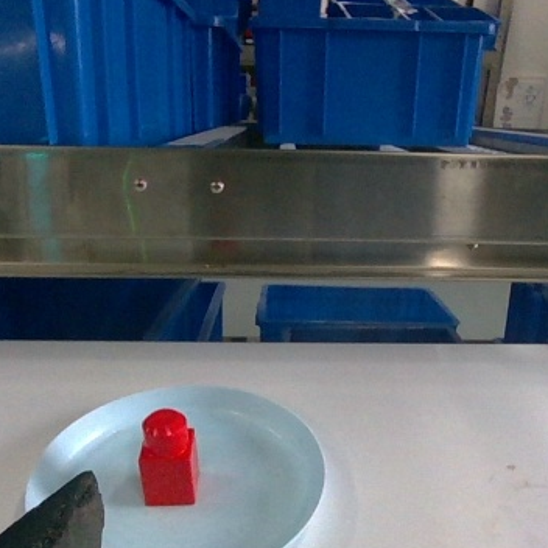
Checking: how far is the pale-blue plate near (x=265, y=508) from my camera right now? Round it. 38 centimeters.
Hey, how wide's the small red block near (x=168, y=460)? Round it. 3 centimeters.
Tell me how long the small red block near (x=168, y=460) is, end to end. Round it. 6 centimeters.
